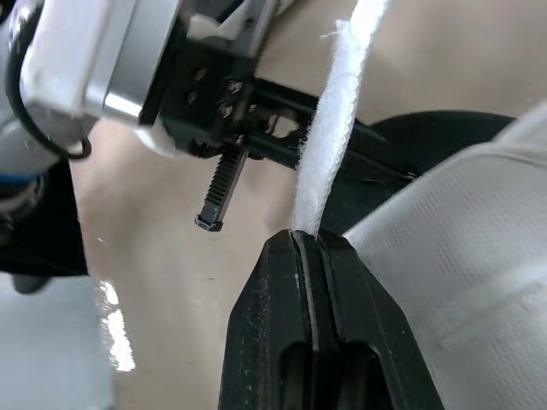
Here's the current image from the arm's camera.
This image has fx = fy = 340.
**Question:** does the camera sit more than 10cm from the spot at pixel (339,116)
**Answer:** nope

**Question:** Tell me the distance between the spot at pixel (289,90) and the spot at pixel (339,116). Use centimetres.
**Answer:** about 6.7cm

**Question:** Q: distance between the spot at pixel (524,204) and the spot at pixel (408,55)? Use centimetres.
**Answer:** about 11.5cm

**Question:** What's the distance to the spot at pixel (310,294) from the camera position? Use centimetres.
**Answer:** about 6.3cm

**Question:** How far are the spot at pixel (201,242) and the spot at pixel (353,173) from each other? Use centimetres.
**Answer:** about 12.4cm

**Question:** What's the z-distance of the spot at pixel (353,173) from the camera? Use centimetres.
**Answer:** about 13.5cm

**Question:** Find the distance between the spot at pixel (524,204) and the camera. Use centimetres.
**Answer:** about 8.6cm

